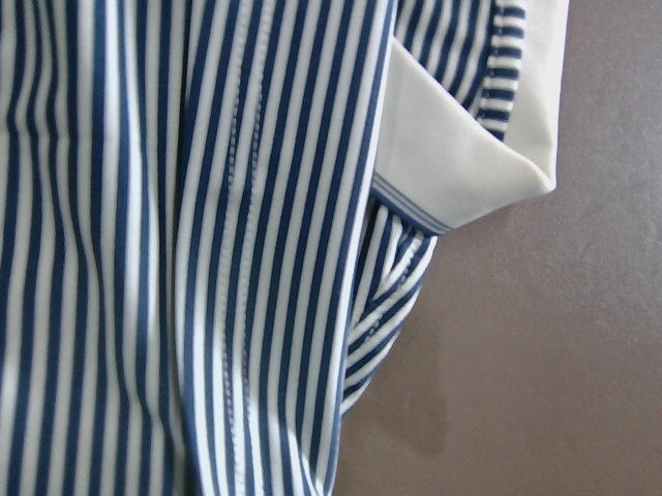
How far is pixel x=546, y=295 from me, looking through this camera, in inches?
7.1 inches
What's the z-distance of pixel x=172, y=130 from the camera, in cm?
13.2 centimetres
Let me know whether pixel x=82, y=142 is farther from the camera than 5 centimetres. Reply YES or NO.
YES
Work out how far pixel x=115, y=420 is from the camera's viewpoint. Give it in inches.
5.3 inches
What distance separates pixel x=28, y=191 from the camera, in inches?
4.9 inches
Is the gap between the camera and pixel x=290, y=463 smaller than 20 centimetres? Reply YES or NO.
YES
